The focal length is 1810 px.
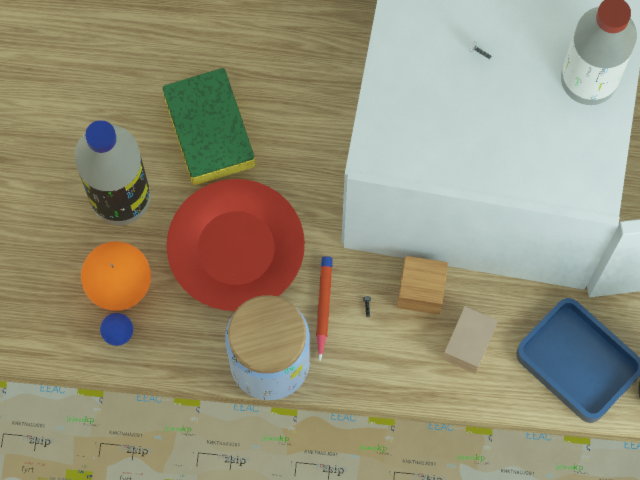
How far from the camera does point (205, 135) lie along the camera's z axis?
6.457 ft

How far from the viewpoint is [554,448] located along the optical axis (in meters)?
2.803

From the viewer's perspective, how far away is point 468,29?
179.4 cm

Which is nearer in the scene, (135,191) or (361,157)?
(361,157)

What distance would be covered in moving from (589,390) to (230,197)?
0.439 m

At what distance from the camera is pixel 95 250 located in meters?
1.904

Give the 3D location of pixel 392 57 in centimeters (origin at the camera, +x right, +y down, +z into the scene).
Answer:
(7.2, -18.0, 178.5)

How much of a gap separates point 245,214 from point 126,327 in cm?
18.4

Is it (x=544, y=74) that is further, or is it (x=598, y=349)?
(x=598, y=349)

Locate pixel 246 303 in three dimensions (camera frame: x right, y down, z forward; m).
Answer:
(-0.074, 0.064, 1.812)

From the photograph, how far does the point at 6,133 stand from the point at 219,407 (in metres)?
0.922

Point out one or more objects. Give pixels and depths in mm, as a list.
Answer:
- bottle (112, 173): 1832 mm
- jar (268, 347): 1799 mm

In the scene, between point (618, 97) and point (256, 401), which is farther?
point (256, 401)

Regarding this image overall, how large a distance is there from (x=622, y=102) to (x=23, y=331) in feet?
2.222

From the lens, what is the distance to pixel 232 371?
74.09 inches

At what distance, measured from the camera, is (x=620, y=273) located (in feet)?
6.122

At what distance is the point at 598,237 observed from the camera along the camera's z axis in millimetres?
1777

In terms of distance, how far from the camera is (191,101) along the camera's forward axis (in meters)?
1.980
